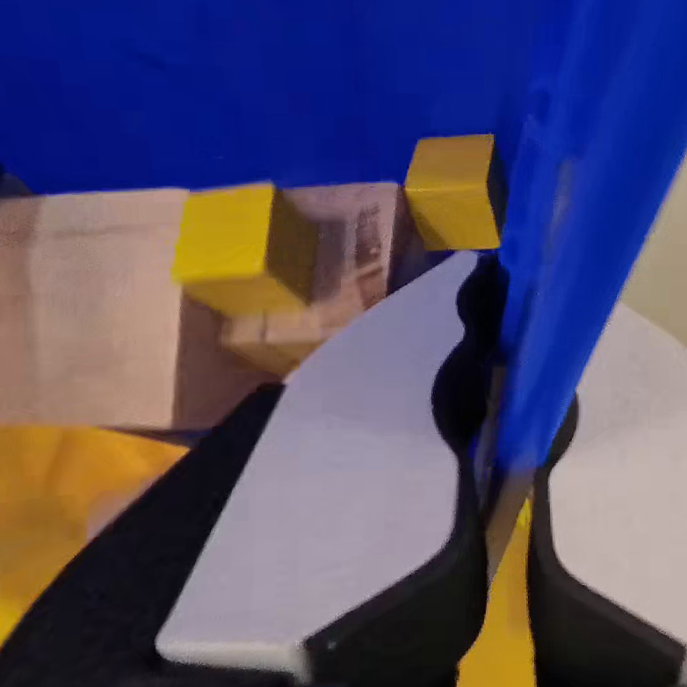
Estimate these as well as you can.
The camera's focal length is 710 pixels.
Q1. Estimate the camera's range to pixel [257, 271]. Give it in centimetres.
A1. approximately 14.8 centimetres

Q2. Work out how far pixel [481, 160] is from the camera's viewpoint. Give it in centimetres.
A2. approximately 16.0 centimetres

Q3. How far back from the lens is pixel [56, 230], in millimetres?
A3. approximately 174 millimetres

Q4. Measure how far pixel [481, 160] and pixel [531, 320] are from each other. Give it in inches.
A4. approximately 3.8 inches

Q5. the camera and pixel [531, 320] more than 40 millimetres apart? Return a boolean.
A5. true

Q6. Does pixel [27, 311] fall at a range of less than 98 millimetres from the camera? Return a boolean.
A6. false

